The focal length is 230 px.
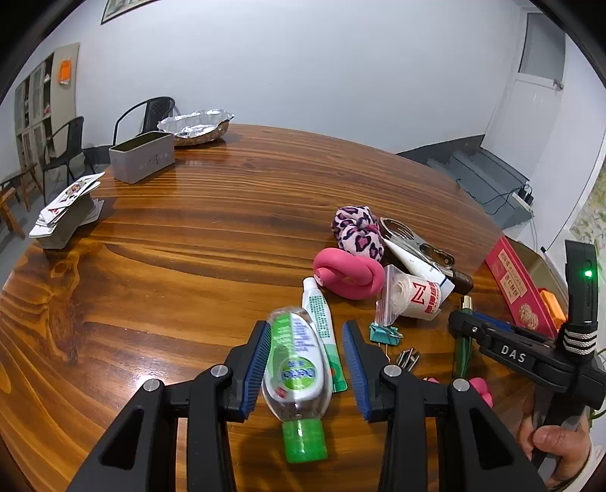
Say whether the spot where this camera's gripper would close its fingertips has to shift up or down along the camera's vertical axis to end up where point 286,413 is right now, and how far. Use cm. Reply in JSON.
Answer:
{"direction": "down", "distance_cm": 4.3}

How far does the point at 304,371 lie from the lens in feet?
0.377

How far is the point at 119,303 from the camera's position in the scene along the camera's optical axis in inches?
5.94

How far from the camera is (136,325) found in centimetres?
14.3

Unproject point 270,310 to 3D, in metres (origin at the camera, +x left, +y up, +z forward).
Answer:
(0.029, -0.036, 0.183)

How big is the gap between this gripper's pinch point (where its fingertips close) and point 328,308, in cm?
5.3

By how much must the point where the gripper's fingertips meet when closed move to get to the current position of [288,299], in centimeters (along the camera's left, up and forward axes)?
(1.5, 0.7, 6.4)

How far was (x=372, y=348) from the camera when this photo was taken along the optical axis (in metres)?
0.094

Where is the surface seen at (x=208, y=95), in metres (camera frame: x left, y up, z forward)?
(0.787, 1.373, 1.371)

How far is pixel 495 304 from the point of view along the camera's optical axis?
0.246m

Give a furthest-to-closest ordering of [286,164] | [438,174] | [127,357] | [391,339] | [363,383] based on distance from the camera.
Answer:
[438,174]
[286,164]
[391,339]
[127,357]
[363,383]

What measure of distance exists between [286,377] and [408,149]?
203.9cm

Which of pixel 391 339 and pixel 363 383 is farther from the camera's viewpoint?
pixel 391 339

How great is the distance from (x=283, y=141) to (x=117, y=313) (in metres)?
0.514

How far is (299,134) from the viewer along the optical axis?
1.949 feet

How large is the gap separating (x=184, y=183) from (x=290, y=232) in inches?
7.50

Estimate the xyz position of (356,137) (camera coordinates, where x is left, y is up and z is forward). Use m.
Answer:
(-0.399, 1.025, 1.622)

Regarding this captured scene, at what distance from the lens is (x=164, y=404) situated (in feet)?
0.191

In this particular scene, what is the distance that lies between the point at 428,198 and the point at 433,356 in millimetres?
387

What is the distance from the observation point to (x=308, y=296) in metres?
0.186

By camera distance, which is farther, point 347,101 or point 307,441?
point 347,101

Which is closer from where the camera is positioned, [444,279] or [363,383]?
[363,383]

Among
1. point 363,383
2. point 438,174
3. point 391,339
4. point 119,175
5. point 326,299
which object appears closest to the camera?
point 363,383

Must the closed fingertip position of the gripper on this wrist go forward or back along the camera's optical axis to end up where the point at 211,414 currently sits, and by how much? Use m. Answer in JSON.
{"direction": "back", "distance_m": 0.076}

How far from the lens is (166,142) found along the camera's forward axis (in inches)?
12.02

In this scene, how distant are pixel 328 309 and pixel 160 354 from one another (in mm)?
134

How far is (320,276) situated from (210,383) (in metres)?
0.126
